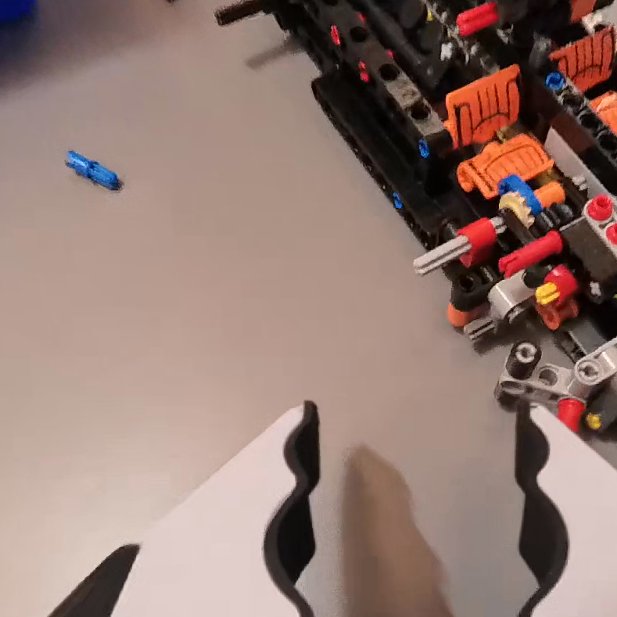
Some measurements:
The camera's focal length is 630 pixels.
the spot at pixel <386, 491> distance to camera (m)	0.164
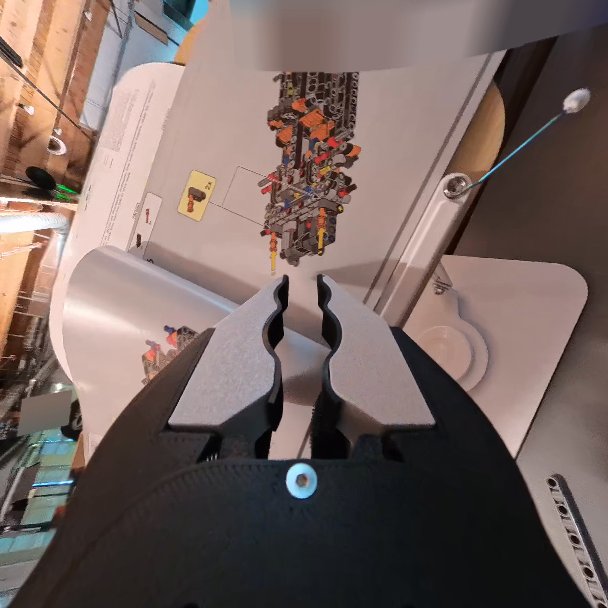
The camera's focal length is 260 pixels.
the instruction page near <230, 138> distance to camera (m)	0.174
